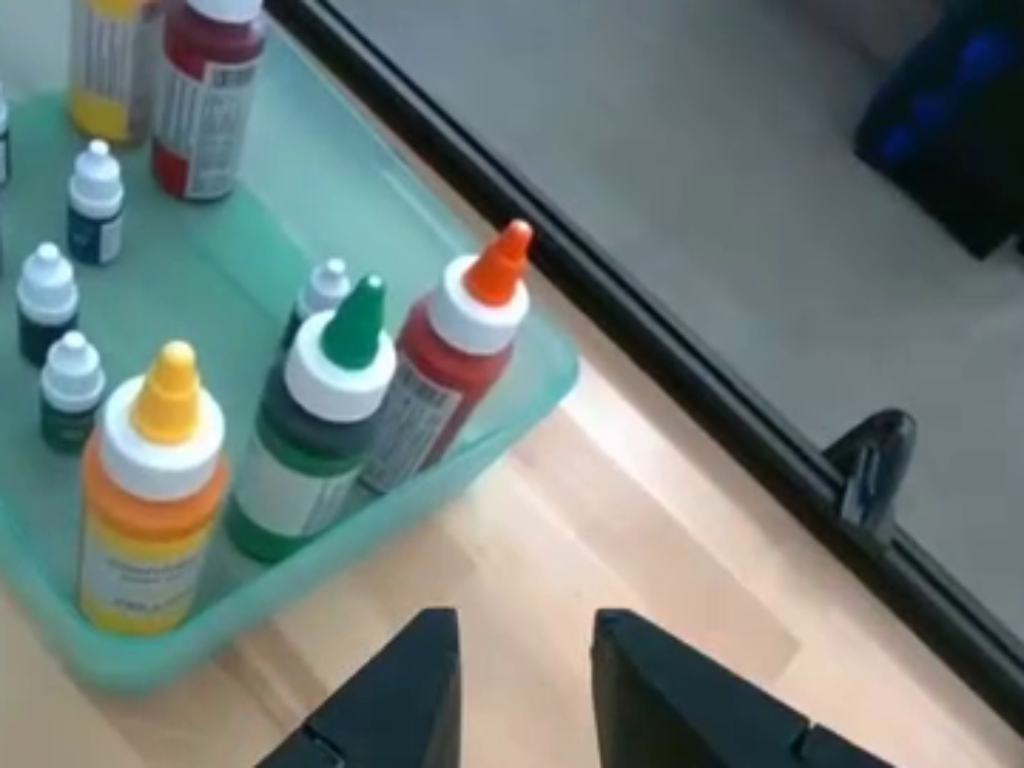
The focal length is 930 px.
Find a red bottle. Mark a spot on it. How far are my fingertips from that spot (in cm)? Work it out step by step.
Where the fingertips would meet: at (551, 663), depth: about 10.9 cm
Red bottle: at (197, 75), depth: about 32.3 cm
Forward = object depth - fingertip depth = 32.3 - 10.9 = 21.4 cm
Right of the fingertips: about -10.3 cm
Down from the fingertips: about -17.0 cm
Straight-line distance = sqrt(forward^2 + right^2 + down^2) = sqrt(21.4^2 + (-10.3)^2 + (-17.0)^2) = 29.2 cm
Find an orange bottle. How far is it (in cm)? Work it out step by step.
Location: (155, 465)
Edge pixels: (82, 484), (224, 491)
Span in the image = sqrt((224 - 82)^2 + (491 - 484)^2) = 142 px
Actual span: about 3.2 cm
Distance from the camera = focal length * actual span / span in the image = 930 * 3.2 / 142 = 21.0 cm
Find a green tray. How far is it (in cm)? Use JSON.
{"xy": [197, 283], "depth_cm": 35.5}
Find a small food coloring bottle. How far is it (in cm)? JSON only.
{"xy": [98, 192], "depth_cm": 30.3}
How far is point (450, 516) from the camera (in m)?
0.34
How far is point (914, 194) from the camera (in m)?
2.48
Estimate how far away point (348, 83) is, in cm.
44.7
